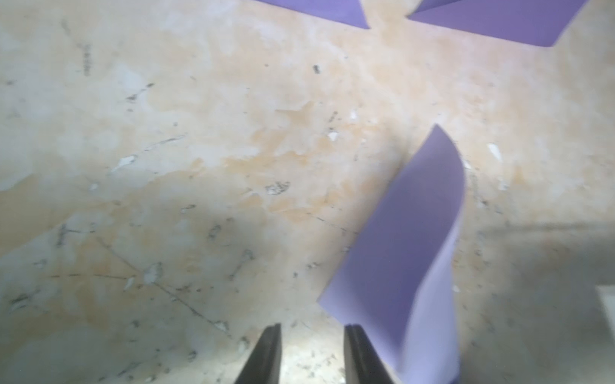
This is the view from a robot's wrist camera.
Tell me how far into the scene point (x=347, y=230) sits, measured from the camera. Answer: The camera is separated from point (x=347, y=230) by 17.1 cm.
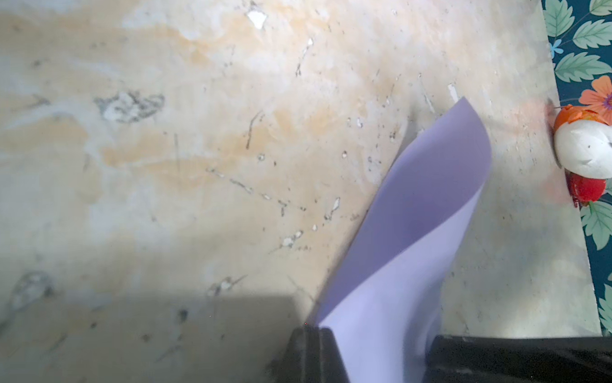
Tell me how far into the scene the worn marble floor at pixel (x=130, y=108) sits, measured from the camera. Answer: The camera is separated from the worn marble floor at pixel (x=130, y=108) by 6.8 cm.
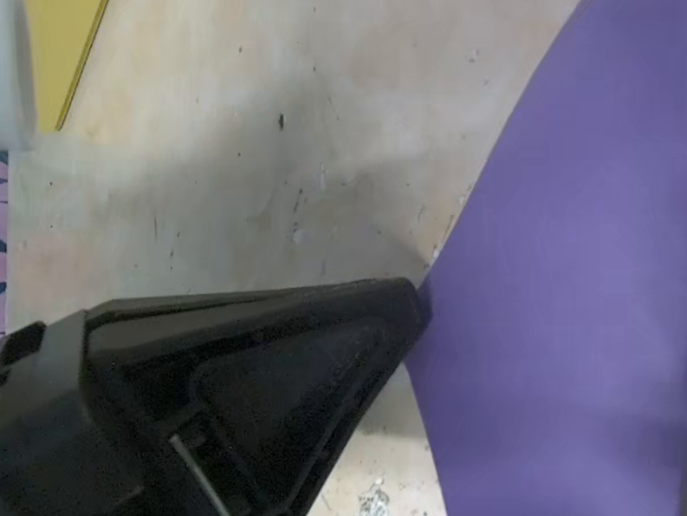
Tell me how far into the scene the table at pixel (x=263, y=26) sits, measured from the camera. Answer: The camera is separated from the table at pixel (x=263, y=26) by 27.1 cm.
